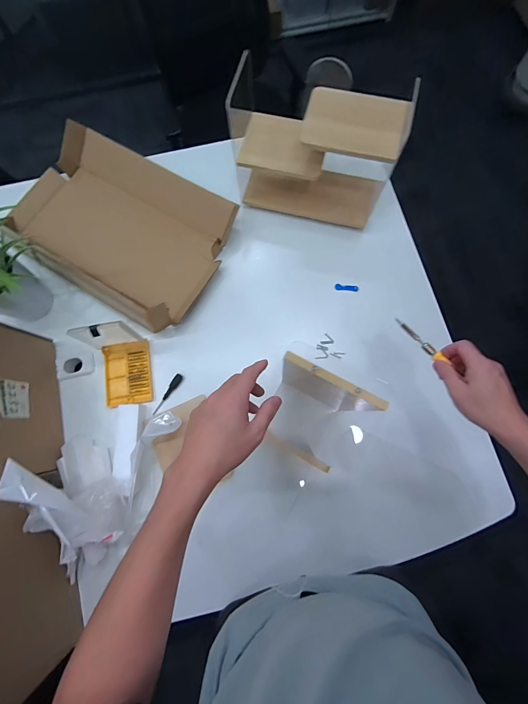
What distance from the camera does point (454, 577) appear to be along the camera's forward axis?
1.408 m

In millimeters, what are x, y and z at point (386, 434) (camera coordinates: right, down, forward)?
(293, 198, 742)

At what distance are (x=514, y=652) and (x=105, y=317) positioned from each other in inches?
77.05

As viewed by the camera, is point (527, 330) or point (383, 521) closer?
point (383, 521)

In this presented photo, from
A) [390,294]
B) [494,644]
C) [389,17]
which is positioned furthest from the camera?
[389,17]

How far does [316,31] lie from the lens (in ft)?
6.149

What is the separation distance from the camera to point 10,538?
573 millimetres

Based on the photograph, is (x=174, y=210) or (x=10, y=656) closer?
(x=10, y=656)

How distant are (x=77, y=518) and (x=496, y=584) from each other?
1.638 meters

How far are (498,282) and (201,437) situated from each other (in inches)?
65.36

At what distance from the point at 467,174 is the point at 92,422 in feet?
6.193

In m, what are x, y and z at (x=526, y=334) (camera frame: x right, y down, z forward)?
(1.203, -0.081, 1.424)

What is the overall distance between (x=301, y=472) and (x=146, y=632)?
1.557 ft

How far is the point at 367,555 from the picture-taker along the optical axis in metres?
0.673

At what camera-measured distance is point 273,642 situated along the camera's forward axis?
1.105ft

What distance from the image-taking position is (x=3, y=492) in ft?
1.808

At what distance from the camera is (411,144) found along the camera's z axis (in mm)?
1737

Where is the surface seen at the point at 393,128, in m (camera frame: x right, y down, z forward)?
(0.247, -0.429, 0.595)

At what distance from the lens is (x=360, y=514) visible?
27.61 inches

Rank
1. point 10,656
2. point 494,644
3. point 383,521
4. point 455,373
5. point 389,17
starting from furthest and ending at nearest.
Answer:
point 389,17 → point 494,644 → point 383,521 → point 10,656 → point 455,373

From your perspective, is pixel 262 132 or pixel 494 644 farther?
pixel 494 644

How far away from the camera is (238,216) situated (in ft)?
2.831

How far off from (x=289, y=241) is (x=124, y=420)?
1.997 feet
